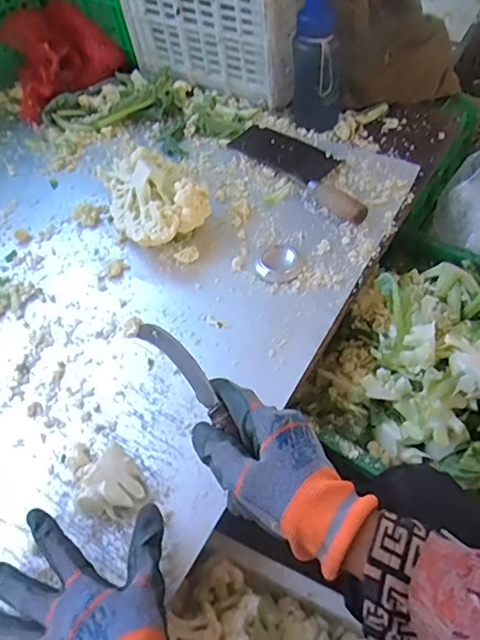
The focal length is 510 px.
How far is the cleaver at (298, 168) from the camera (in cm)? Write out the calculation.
Endpoints: (244, 131), (368, 213)
Physical size ≈ 22.5 cm
Apparent size = √((368 − 244)² + (213 − 131)²) = 149 px
Depth = focal length × physical size / apparent size = 510 × 22.5 / 149 = 77.0 cm
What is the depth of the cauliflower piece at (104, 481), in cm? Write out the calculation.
Endpoints: (75, 498), (151, 498)
Physical size ≈ 7.4 cm
Apparent size = 151 − 75 = 76 px
Depth = focal length × physical size / apparent size = 510 × 7.4 / 76 = 49.7 cm
